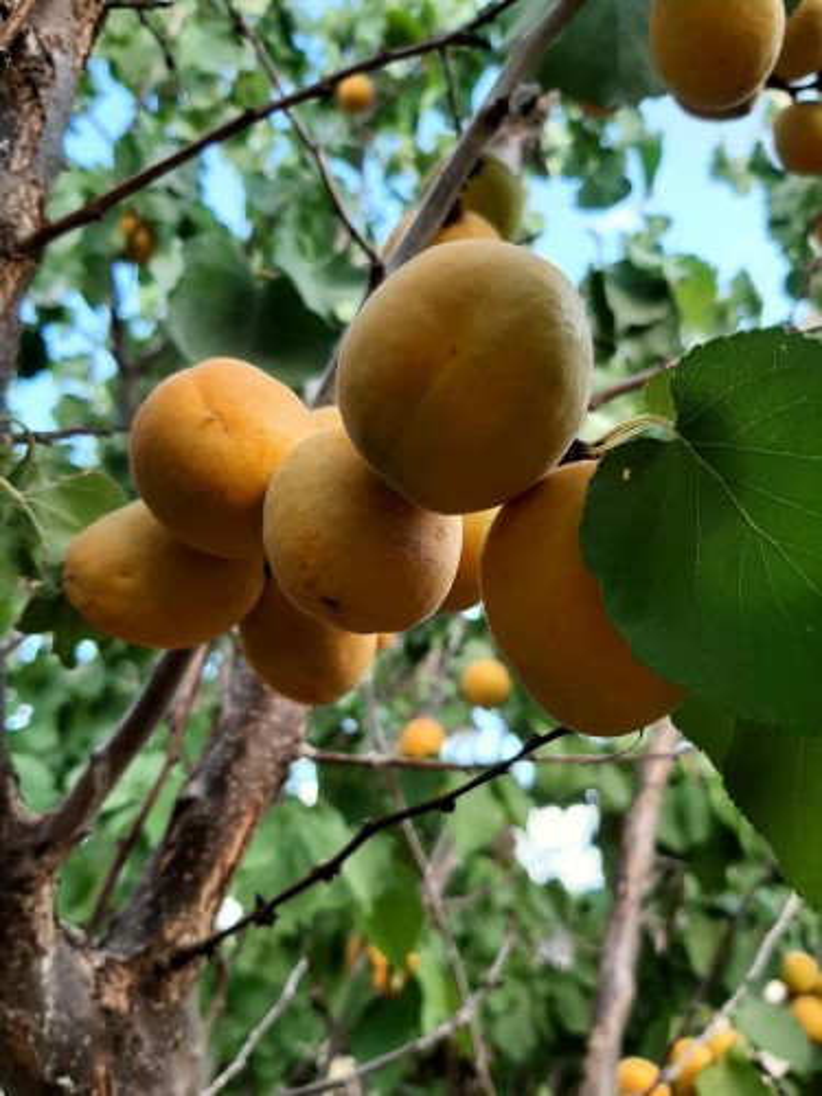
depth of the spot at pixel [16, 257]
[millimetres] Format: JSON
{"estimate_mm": 416}
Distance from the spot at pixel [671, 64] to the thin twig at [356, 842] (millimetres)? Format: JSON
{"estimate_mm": 237}
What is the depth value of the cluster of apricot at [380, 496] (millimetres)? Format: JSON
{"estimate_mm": 329}
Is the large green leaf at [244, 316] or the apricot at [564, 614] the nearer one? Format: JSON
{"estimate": "apricot"}
